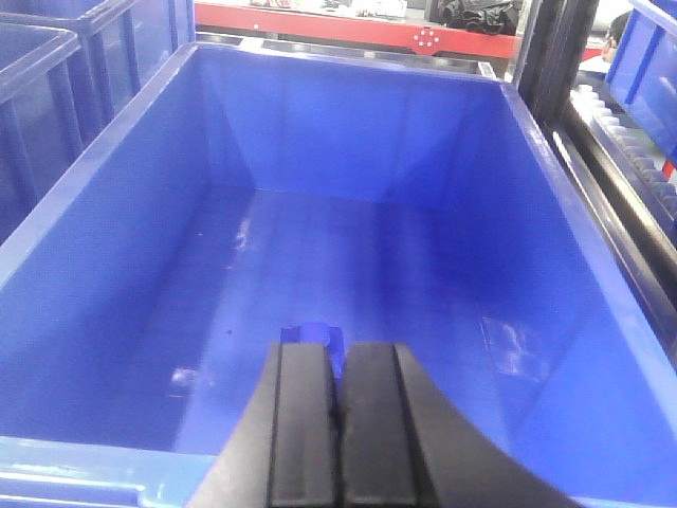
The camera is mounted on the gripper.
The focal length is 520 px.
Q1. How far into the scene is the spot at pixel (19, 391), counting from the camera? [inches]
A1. 11 in.

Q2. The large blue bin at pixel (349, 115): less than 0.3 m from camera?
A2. No.

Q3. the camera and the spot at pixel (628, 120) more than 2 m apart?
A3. No.

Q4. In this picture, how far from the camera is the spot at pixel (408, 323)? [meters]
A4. 0.50 m.

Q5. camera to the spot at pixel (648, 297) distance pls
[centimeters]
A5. 55 cm.

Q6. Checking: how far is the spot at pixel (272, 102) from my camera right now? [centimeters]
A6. 59 cm.

